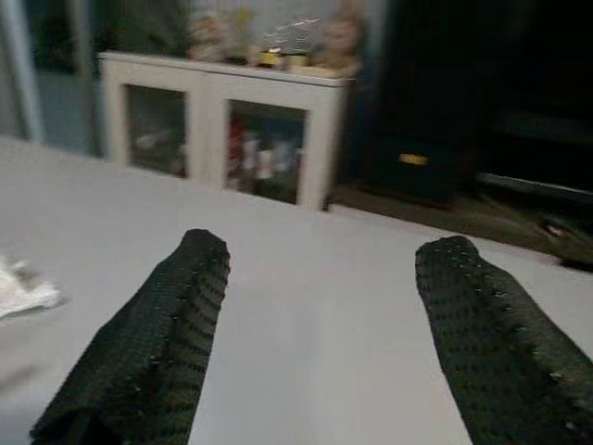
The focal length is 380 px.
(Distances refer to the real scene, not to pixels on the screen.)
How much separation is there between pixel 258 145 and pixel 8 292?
2.931ft

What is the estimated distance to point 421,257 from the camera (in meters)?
0.10

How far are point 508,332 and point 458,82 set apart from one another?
93.7 cm

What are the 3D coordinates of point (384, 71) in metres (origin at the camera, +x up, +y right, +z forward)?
(0.356, 0.211, 0.918)

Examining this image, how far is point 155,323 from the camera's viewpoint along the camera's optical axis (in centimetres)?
6.3

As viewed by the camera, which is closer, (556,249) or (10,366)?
(10,366)

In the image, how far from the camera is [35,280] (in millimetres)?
339

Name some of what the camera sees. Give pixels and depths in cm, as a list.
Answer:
- tissue (23, 288): 32.2 cm

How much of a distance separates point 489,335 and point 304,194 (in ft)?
3.26

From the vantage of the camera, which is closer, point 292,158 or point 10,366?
point 10,366

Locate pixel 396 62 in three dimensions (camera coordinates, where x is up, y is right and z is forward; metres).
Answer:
(0.372, 0.236, 0.902)

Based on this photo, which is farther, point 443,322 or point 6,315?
point 6,315

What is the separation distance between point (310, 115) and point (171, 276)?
93.9cm

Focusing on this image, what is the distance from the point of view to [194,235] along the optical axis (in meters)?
0.10

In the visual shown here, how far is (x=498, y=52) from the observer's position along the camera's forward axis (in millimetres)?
832

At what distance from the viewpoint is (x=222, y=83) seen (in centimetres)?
102.2

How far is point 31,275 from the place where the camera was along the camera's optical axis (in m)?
0.34

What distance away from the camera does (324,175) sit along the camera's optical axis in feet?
3.36
